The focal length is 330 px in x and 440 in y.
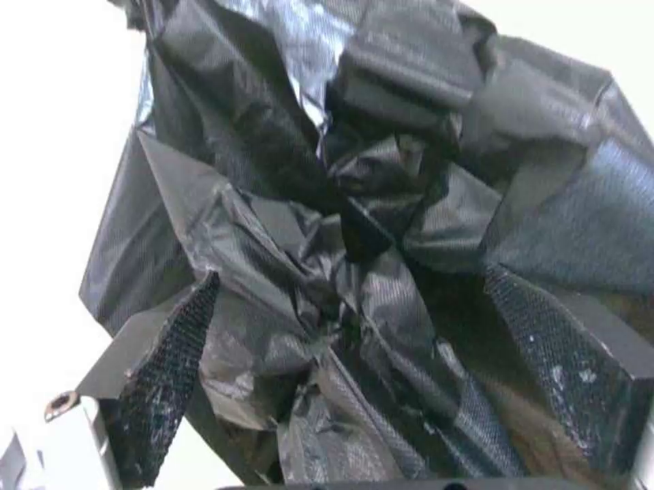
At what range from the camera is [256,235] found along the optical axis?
0.122 meters

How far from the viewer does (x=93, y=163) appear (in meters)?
0.241

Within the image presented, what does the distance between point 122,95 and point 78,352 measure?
0.492 feet

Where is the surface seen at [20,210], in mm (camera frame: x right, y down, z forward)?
(-218, -20, 235)

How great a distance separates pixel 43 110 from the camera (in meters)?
0.233

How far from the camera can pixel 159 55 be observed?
152mm

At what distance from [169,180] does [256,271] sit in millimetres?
47

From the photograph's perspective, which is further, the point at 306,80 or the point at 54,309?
the point at 54,309

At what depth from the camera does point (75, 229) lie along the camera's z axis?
24.4 cm

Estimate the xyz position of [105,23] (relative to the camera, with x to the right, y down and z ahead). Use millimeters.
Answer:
(-156, -119, 233)

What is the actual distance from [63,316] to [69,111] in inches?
4.46

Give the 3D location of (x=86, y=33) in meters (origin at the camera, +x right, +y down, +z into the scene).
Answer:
(-0.169, -0.113, 0.232)

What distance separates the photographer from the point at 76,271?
0.814ft

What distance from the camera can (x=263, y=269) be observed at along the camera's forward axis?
12.2cm

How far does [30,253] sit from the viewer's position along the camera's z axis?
0.787 ft

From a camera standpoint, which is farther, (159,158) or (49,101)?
(49,101)

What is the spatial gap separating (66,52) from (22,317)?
0.484 ft

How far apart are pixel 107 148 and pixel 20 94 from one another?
59 millimetres

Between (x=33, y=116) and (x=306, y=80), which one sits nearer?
(x=306, y=80)

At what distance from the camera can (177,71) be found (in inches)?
5.99

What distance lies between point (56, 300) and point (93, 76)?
12.7cm
